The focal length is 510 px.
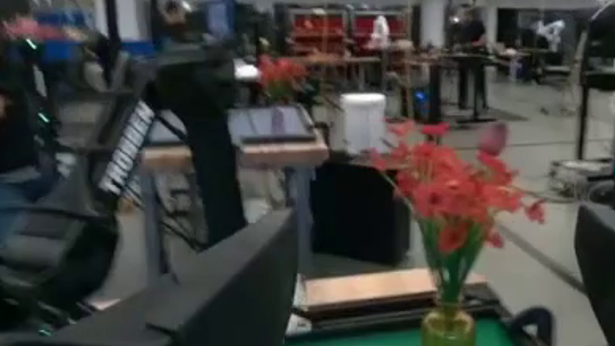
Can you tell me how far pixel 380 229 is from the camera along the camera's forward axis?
9.134 ft

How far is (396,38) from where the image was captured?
5.290 meters

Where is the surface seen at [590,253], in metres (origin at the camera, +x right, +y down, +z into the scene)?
(0.055, 0.016, 0.094)

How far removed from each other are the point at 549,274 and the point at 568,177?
159.8 cm

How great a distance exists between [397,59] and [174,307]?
214.77 inches

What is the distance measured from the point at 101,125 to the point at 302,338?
408mm

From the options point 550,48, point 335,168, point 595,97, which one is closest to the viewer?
point 335,168

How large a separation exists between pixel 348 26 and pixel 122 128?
16.528 ft

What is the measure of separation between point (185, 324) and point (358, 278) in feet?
2.826

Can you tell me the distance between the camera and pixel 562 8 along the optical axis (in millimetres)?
4924

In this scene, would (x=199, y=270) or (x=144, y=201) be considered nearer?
(x=199, y=270)

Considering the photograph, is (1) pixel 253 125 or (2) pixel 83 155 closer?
(2) pixel 83 155

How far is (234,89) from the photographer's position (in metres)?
0.605

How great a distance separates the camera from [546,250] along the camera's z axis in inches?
115.80

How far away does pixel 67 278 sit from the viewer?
0.428 m

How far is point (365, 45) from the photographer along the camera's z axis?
5299 mm

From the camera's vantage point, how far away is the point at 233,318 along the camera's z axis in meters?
0.075

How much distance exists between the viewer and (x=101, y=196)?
1.544ft

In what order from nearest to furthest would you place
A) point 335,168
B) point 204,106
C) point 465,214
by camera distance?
point 465,214, point 204,106, point 335,168

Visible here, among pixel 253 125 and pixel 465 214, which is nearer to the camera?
pixel 465 214

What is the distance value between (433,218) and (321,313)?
1.156ft

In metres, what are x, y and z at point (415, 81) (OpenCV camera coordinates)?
(1.145, -0.971, 5.290)

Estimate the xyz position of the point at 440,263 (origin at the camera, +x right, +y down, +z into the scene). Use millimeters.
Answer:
(140, 94, 527)
